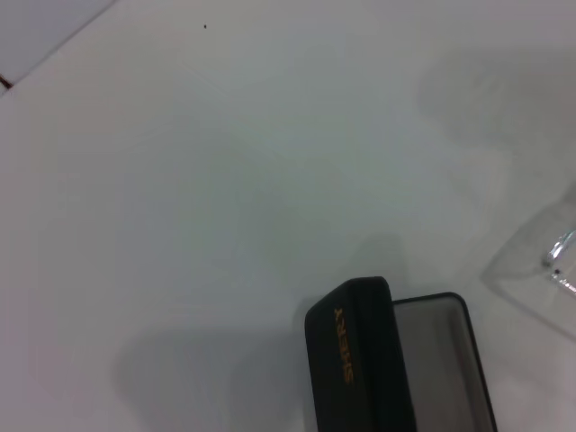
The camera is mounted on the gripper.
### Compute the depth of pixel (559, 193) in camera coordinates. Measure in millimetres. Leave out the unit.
288

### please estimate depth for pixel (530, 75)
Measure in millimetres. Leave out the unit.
316

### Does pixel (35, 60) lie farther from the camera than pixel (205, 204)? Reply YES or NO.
YES.

